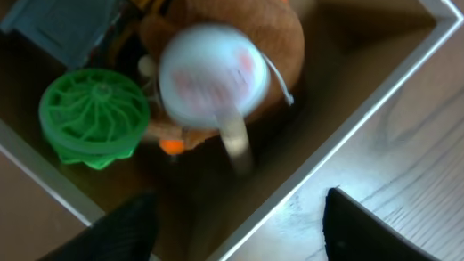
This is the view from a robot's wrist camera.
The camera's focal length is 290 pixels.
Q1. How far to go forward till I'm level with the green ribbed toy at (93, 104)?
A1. The fingertips would come level with the green ribbed toy at (93, 104) after a forward move of 5.8 cm.

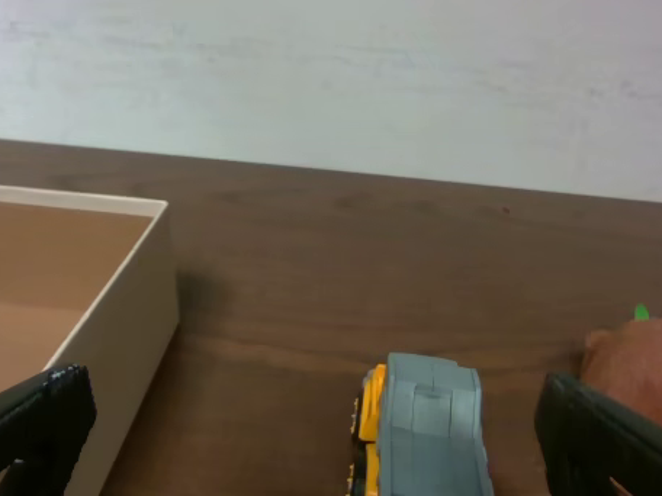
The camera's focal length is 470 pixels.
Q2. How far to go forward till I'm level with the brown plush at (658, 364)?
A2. The fingertips would come level with the brown plush at (658, 364) after a forward move of 11.4 cm.

